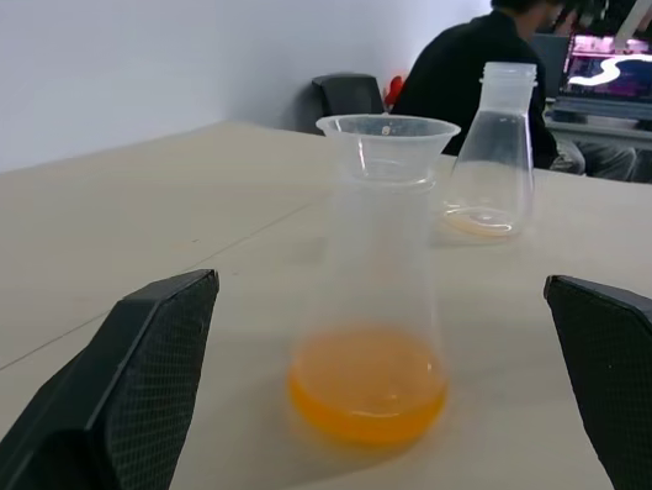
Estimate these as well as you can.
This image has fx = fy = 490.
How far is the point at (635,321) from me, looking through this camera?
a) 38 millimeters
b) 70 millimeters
b
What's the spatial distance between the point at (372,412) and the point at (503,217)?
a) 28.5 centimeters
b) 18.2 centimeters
a
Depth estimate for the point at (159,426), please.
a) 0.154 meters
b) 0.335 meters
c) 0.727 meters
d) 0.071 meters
d
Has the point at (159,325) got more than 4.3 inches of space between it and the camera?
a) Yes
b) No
b
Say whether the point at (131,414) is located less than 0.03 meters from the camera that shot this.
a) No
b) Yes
a
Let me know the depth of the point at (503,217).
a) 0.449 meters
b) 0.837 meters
a
